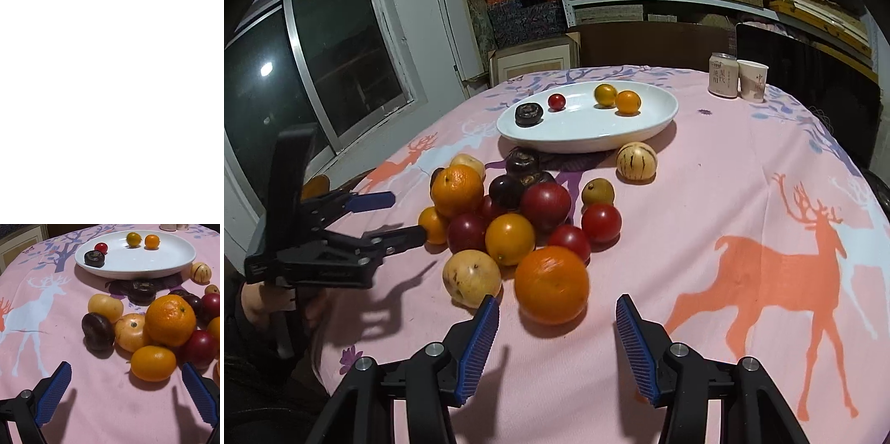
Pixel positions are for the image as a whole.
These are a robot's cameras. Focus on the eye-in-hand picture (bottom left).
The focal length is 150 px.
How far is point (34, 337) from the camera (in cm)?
17.9
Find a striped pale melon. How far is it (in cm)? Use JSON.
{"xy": [200, 273], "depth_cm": 22.7}
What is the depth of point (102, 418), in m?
0.114
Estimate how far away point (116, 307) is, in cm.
16.9
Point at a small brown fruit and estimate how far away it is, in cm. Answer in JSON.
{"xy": [212, 289], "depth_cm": 19.2}
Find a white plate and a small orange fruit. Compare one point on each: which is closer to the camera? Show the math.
White plate: pixel (177, 266), depth ≈ 20.9 cm
Small orange fruit: pixel (153, 363), depth ≈ 11.9 cm
Depths: 11.9 < 20.9
Closer to the camera: small orange fruit
